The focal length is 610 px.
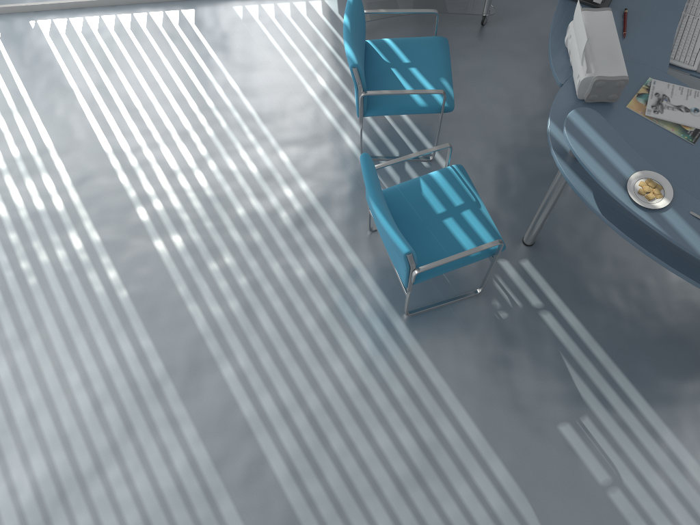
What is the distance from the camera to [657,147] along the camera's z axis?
2400 millimetres

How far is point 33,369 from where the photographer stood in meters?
2.84

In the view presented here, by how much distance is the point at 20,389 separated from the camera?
280 centimetres

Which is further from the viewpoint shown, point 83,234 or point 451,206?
point 83,234

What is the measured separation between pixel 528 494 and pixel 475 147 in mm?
1785

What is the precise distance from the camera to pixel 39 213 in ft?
10.5

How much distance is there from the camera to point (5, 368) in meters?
2.84

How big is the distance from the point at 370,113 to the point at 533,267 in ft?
3.66

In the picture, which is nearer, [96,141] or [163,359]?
[163,359]

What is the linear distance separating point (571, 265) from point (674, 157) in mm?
788

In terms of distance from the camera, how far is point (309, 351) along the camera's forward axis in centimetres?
285

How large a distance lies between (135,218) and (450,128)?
70.2 inches

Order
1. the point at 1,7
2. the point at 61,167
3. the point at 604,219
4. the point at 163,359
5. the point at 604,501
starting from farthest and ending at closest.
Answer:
the point at 1,7 > the point at 61,167 > the point at 163,359 > the point at 604,501 > the point at 604,219

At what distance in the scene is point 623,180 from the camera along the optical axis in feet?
7.12

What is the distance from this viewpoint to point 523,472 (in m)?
2.61

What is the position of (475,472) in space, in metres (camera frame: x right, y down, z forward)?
(0.54, 0.90, 2.61)

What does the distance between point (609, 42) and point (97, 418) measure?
2.72 metres

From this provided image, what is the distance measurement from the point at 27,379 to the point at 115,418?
479 mm

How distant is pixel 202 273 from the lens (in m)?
3.04

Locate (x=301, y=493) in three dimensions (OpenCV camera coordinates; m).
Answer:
(-0.21, 0.99, 2.59)

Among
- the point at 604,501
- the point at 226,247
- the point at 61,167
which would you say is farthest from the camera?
the point at 61,167

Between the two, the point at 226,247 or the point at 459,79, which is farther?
the point at 459,79

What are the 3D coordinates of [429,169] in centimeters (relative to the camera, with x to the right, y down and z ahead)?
(43, -50, 328)
